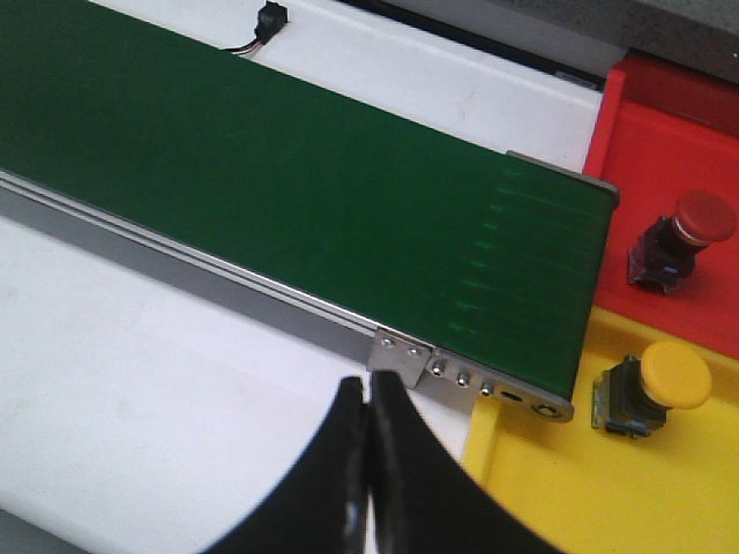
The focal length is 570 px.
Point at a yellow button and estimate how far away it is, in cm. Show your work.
Location: (658, 387)
Opposite edges: (641, 374), (710, 374)
Size in the image = 710 - 641 = 69 px
Actual size ≈ 3.7 cm
Depth = focal length × actual size / size in the image = 570 × 3.7 / 69 = 30.6 cm
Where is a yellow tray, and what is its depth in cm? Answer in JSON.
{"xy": [543, 498], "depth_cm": 34.4}
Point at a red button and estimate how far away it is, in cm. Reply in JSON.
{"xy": [687, 231], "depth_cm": 36.0}
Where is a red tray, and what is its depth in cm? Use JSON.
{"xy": [658, 128], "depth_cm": 50.0}
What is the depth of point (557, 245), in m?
0.350
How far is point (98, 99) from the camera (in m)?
0.376
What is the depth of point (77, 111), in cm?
37.0
